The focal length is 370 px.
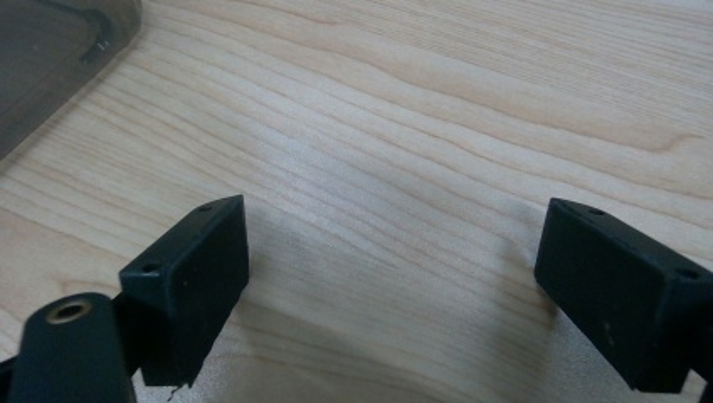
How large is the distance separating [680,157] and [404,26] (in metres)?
0.108

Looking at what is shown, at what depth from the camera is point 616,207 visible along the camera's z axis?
0.110 meters

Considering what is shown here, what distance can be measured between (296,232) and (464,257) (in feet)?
0.159

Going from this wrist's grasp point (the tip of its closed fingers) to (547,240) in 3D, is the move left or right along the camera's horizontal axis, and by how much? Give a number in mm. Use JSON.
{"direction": "right", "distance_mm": 36}

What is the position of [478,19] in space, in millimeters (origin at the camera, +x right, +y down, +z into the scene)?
(51, -76, 151)

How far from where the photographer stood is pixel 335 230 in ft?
0.350

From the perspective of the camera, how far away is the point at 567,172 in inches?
4.56

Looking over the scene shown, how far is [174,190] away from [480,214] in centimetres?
9.4

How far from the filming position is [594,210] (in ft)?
0.260

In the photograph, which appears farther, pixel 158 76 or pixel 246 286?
pixel 158 76

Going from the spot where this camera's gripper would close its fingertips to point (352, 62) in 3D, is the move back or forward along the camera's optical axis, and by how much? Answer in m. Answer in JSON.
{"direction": "forward", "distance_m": 0.027}

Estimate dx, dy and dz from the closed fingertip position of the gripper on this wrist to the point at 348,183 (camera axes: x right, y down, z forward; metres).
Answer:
(-0.011, -0.012, 0.002)

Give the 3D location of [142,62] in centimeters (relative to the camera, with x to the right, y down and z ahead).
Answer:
(-8.2, -5.3, 14.0)

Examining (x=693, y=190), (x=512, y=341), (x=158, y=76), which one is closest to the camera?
(x=512, y=341)

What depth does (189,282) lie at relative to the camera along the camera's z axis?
0.210ft

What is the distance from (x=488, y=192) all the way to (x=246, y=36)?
0.112 metres

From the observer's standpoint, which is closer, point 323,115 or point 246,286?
point 246,286

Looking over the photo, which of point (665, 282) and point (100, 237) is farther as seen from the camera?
point (100, 237)

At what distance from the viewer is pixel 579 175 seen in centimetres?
11.5

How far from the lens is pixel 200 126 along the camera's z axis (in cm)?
12.5

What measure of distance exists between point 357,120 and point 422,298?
0.208ft

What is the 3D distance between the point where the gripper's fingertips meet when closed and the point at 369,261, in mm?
15

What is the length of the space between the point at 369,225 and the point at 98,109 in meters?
0.105

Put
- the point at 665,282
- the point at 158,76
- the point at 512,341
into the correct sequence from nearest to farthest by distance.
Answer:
the point at 665,282
the point at 512,341
the point at 158,76

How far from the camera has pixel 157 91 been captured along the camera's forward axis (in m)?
0.133

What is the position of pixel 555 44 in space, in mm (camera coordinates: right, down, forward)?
(79, -62, 144)

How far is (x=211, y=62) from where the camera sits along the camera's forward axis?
139mm
